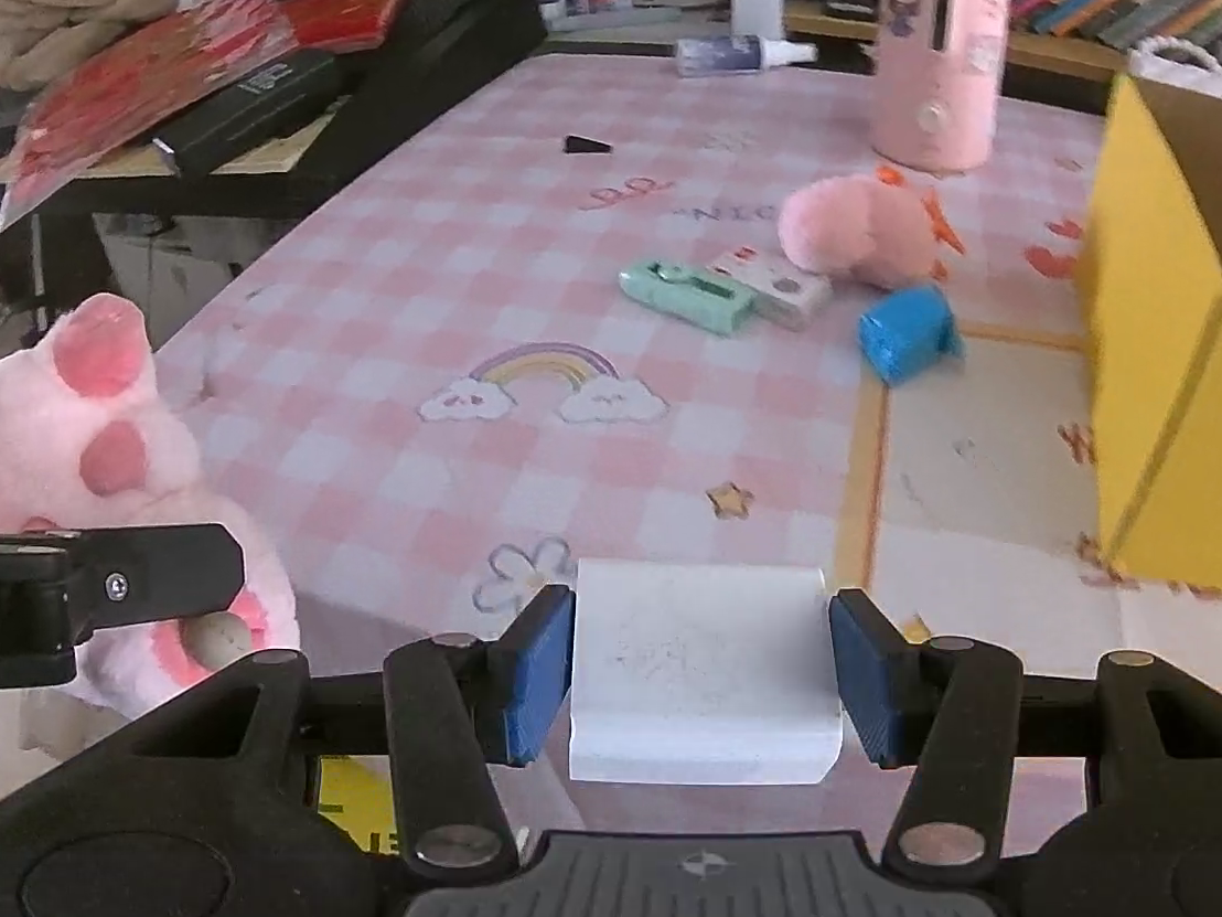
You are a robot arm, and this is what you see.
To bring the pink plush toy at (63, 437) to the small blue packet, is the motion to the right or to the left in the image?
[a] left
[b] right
b
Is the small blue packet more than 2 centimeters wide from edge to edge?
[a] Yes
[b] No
a
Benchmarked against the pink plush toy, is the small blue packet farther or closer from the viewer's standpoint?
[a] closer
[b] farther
b
